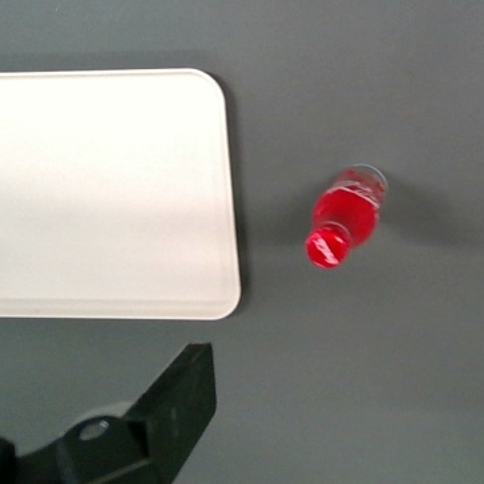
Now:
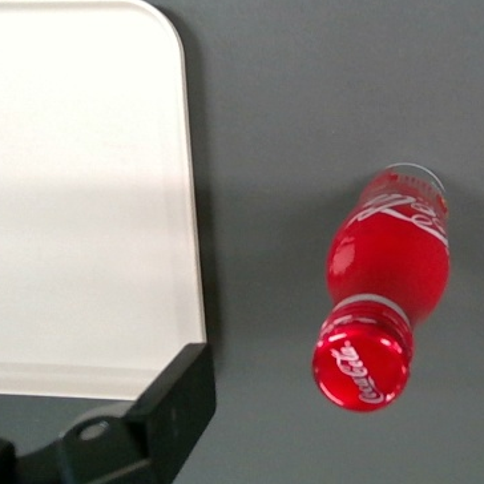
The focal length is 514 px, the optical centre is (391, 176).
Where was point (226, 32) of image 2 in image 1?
[250, 88]
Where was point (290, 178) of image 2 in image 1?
[291, 175]
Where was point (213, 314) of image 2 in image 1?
[244, 261]
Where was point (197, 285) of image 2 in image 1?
[234, 243]
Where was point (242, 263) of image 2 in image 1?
[262, 229]
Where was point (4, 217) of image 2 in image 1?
[111, 204]
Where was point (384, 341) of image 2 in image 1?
[333, 237]
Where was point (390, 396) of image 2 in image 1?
[341, 261]
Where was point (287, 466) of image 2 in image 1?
[293, 361]
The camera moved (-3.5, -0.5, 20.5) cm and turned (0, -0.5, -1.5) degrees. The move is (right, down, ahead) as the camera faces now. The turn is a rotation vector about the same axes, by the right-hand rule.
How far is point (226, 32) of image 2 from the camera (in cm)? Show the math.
In image 1: (250, 88)
Lens distortion: small
Without the rotation = (250, 88) rotated by (0, 0.5, 1.5) degrees = (257, 85)
Disparity in y = 85 − 32 = 53 px
Pixels from centre = 85 − 176 = -91 px
Depth = (focal length × move down − pixels from centre × move ahead) / disparity = (514 × (-0.5) − (-91) × 20.5) / 53 = (-257 − (-1865.5)) / 53 = 1608.5 / 53 = 30.3 cm
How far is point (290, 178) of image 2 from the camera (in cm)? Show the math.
In image 1: (291, 175)
Lens distortion: small
Without the rotation = (291, 175) rotated by (0, 0.5, 1.5) degrees = (296, 172)
Disparity in x = 296 − 290 = 6 px, too small to triangulate
Estimated depth ≈ 32.5 cm
